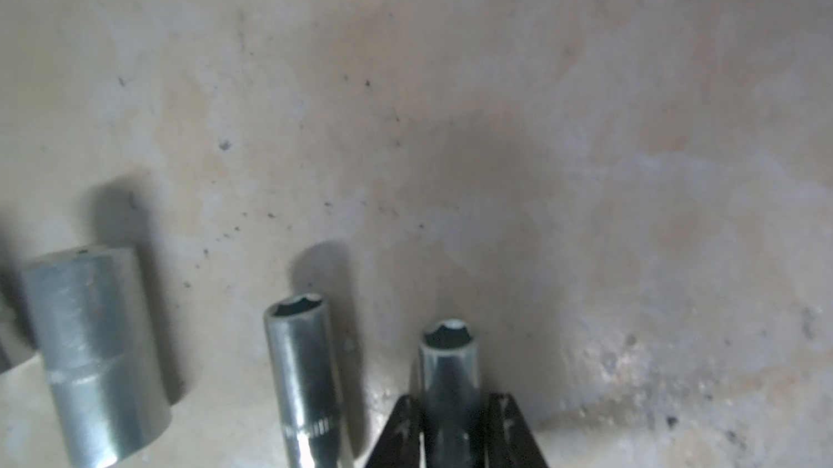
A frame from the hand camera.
Move the end effector until it points at the socket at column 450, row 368 — how far in each direction, sideways and vertical? (Unit: centimetres)
Right 0.2cm, then up 2.1cm

